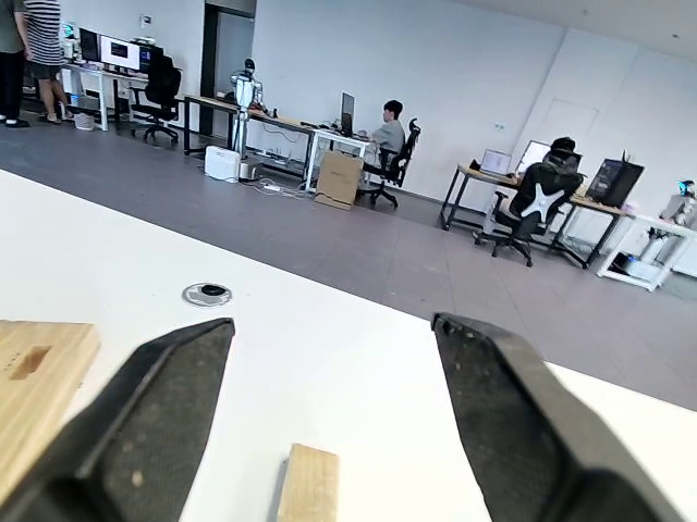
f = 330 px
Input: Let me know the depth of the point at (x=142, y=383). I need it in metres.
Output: 0.061
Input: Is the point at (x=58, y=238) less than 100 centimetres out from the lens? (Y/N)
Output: Y
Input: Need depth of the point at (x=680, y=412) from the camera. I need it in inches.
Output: 14.2
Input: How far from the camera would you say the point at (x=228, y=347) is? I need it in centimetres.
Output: 9.6
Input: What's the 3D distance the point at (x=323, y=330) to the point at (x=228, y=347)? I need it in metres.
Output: 0.264
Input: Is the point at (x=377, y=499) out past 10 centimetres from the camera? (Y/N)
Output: Y
